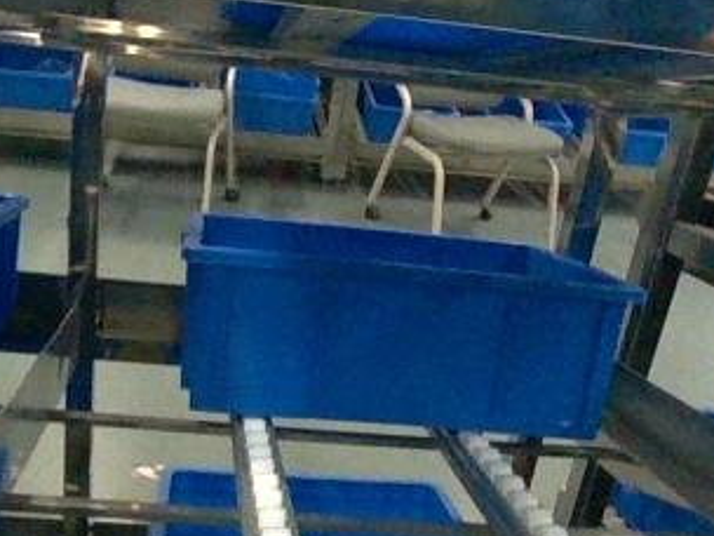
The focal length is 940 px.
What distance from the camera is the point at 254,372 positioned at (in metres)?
0.949

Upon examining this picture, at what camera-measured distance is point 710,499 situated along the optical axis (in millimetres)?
925

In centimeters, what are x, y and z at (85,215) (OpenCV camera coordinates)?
(-33.5, -6.4, 114.3)

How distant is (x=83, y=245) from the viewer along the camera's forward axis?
1142 millimetres

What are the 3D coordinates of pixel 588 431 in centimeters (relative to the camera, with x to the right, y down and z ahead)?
(24.3, 17.5, 101.2)

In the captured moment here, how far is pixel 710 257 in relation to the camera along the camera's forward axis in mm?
1140

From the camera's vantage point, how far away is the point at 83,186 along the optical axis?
1.138m

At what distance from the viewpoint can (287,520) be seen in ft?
2.403

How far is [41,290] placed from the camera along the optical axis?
1.182m

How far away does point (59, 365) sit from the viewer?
3.282 feet

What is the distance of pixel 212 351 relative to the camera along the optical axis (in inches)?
36.92
